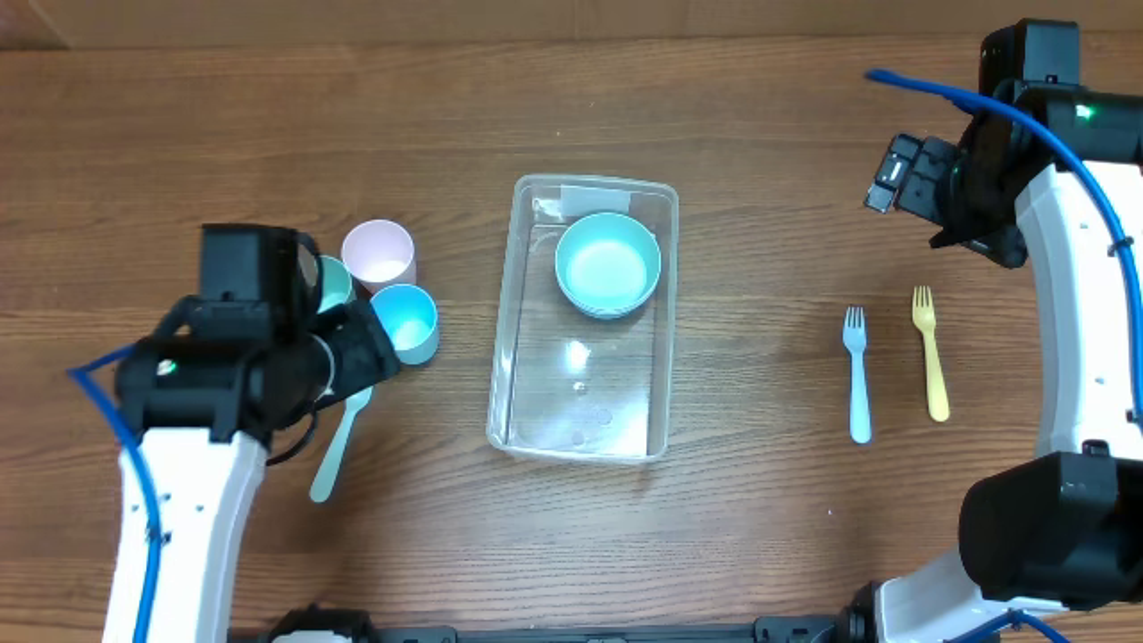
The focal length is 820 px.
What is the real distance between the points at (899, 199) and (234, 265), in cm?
51.6
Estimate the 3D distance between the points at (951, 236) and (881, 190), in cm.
6.9
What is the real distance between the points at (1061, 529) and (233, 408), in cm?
44.7
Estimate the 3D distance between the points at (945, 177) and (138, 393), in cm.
59.7
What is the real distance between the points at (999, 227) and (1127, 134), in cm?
18.7
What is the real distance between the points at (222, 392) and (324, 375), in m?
0.151
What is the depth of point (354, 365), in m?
0.627
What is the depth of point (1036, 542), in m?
0.441
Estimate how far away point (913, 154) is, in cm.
70.1
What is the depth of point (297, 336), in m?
0.582
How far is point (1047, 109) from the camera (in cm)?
49.6
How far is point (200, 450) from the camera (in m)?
0.433
